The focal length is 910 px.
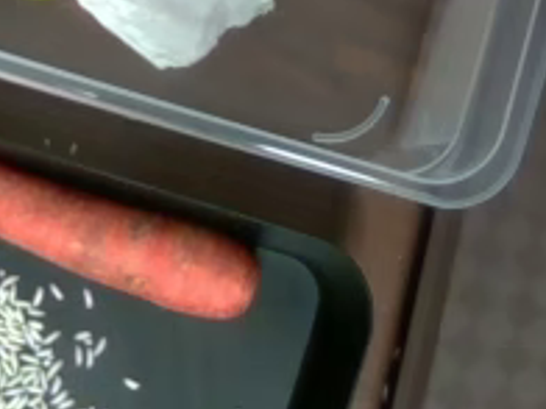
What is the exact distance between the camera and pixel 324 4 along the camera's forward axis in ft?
1.06

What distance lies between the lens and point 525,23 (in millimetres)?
236

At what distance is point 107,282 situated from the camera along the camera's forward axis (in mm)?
299

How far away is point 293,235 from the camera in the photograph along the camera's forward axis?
30.0 cm

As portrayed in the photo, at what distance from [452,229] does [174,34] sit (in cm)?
12.0

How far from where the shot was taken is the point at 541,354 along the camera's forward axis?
331 millimetres

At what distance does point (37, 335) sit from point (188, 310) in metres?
0.05

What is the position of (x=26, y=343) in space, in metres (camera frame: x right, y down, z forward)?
(-0.080, 0.044, 0.311)

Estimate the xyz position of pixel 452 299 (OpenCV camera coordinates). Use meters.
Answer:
(0.065, 0.033, 0.327)

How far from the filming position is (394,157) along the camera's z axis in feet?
1.00

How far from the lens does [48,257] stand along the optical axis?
0.977 feet

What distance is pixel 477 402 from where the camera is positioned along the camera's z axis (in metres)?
0.33

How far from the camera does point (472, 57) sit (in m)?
0.26

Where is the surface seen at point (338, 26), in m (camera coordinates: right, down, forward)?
(0.024, -0.065, 0.324)
